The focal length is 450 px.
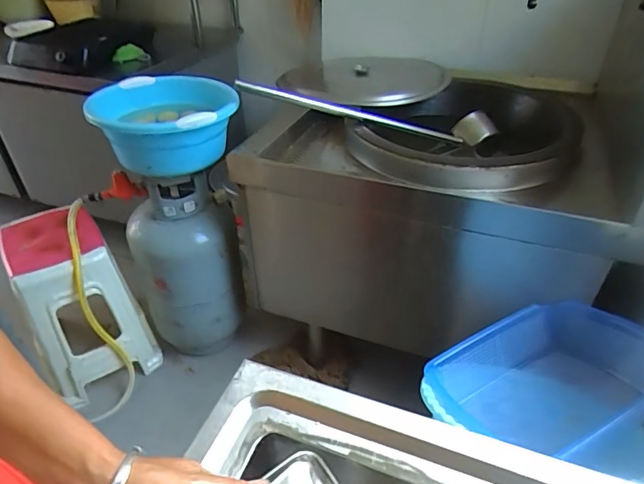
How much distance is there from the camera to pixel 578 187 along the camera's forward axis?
0.98 m

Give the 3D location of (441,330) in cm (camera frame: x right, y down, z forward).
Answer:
(29.4, 21.8, 110.2)

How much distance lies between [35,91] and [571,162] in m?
1.61

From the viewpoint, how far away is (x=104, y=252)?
1207 millimetres

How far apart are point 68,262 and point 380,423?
97.6 centimetres

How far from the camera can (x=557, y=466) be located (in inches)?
17.80

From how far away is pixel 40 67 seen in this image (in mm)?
1412

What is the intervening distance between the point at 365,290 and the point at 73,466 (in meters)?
0.88

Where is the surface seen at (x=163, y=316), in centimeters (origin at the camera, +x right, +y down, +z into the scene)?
(-46.3, 21.8, 131.1)

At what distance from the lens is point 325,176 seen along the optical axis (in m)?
0.96

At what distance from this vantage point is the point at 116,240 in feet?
6.06

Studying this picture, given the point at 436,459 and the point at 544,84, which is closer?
the point at 436,459

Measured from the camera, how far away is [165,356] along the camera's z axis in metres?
1.48

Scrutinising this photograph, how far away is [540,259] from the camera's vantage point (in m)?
0.89

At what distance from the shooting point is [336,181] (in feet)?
3.13

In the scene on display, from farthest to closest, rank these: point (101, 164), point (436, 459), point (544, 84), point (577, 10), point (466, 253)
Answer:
point (101, 164), point (544, 84), point (577, 10), point (466, 253), point (436, 459)

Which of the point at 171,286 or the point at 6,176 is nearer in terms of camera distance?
the point at 171,286

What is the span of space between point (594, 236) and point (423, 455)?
0.57 metres

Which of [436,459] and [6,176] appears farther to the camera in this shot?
[6,176]

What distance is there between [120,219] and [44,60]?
1.988 feet

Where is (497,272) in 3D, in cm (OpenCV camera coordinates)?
(37.5, 6.5, 95.9)

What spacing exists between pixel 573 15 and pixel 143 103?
1135mm

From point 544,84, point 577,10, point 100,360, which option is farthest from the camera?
point 544,84
